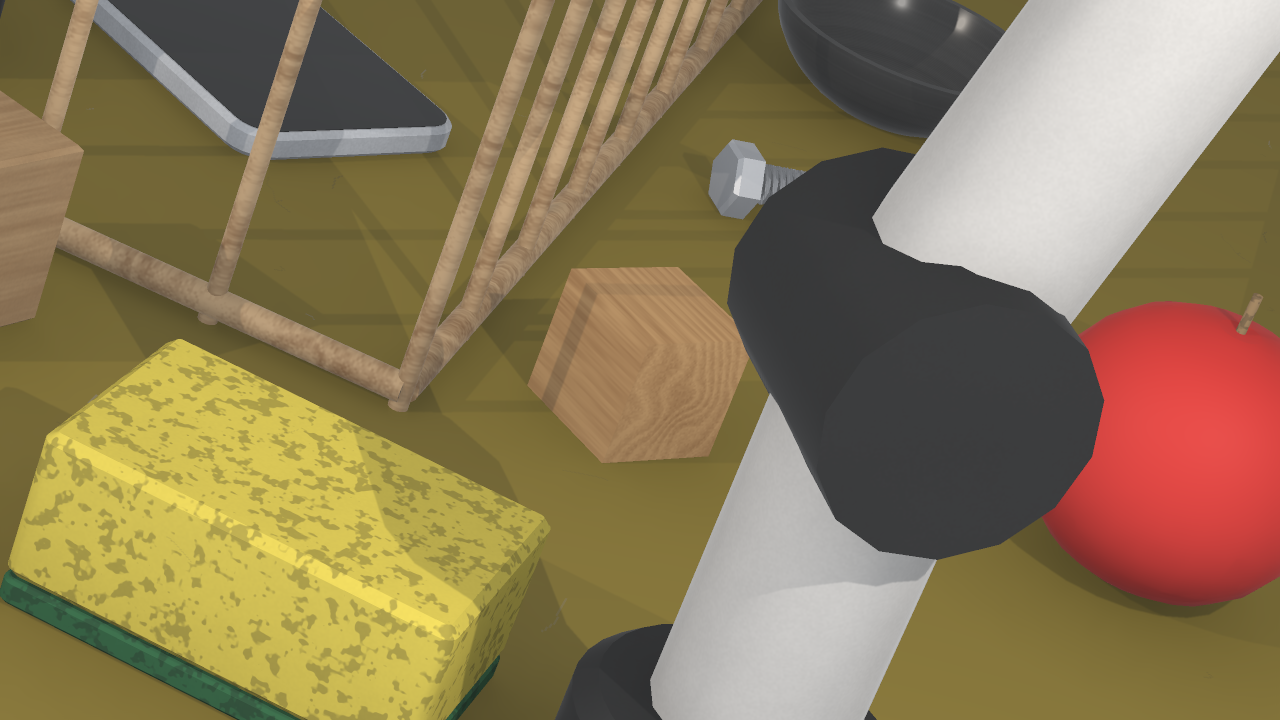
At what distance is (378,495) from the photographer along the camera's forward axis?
2.072 ft

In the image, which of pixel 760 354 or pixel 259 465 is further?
pixel 259 465

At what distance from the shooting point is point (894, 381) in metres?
0.547

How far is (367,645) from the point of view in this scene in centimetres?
60.4

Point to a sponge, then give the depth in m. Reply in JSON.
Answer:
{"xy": [268, 550], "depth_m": 0.604}

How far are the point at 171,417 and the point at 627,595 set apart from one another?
0.126 meters

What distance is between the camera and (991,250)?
0.551 metres

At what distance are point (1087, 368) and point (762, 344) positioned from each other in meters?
0.060

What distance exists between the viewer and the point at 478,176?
2.360 feet

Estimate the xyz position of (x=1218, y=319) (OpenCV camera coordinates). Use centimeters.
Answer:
(13.8, -1.0, 77.6)

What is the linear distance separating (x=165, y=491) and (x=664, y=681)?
0.100 meters

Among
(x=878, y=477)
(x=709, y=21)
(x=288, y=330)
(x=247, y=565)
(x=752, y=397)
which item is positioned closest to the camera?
(x=878, y=477)

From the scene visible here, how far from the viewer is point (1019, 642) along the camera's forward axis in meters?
0.752

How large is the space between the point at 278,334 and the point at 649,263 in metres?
0.147

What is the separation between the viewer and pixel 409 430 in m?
0.741

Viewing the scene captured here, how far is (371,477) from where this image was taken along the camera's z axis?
63.6cm

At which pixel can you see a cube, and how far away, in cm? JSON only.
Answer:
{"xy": [639, 363], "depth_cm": 74.7}

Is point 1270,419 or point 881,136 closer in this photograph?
point 1270,419

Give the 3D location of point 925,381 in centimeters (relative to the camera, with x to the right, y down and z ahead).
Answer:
(4.8, 0.4, 54.8)
